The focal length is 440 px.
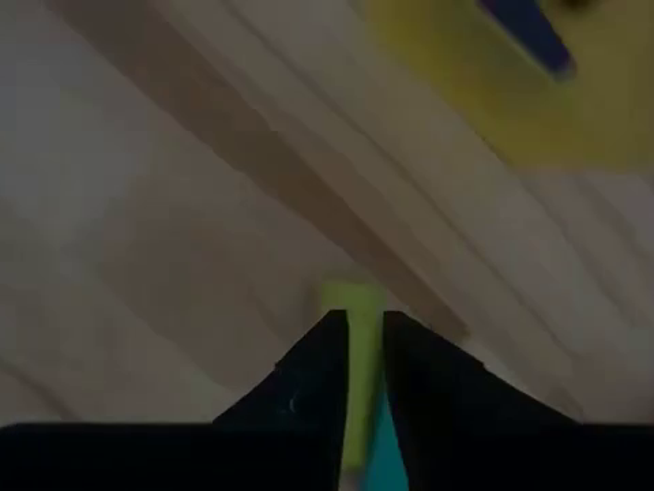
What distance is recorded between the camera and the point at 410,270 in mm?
194

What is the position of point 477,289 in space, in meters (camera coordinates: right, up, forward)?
(0.068, -0.020, 0.199)

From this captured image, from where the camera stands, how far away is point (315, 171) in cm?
18.5

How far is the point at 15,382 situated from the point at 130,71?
13.0 cm

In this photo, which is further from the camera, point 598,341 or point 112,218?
point 598,341

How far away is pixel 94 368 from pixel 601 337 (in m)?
0.227

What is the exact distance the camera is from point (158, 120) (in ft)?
0.572

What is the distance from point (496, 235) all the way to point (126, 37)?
0.175 m

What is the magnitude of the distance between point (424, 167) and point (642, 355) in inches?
5.65

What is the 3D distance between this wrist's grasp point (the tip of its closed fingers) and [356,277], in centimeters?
8.1

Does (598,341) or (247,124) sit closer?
(247,124)

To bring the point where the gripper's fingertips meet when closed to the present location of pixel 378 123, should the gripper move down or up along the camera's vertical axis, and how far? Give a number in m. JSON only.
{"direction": "up", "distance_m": 0.071}

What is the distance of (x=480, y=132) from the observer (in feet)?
0.639

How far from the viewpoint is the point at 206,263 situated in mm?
180

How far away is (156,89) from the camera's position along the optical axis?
17.4cm

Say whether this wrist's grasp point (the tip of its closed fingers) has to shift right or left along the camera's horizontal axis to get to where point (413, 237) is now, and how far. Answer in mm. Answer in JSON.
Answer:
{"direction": "right", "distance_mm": 27}

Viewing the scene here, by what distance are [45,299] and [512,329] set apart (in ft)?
0.654

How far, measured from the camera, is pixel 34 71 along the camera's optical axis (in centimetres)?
16.7

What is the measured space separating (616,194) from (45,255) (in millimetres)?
250

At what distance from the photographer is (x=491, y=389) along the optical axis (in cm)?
6.5

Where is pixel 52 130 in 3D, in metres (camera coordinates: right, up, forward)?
(-0.106, 0.044, 0.169)

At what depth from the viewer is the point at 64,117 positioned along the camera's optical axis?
0.169m

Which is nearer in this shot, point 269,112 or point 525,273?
point 269,112

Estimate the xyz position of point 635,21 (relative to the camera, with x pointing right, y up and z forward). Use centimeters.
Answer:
(14.1, 10.2, 20.1)

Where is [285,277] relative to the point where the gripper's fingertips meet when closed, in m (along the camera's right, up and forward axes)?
(-0.028, 0.006, 0.076)
